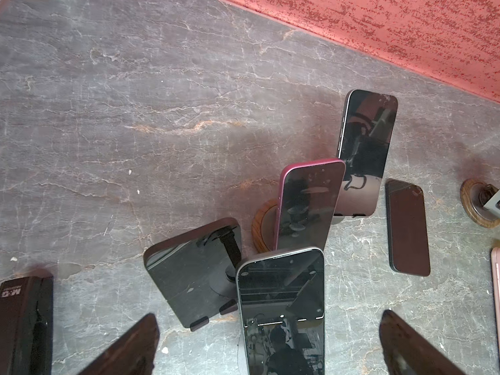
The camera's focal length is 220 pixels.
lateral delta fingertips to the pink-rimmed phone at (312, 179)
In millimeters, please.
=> 44 millimeters to the right
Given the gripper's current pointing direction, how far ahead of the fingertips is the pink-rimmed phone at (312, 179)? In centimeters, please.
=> 13.9 centimeters
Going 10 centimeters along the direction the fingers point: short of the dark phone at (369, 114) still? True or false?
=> true
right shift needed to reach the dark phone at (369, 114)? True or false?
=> true
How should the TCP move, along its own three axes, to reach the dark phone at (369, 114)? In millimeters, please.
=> 125 millimeters to the right, then 49 millimeters up, then 220 millimeters forward
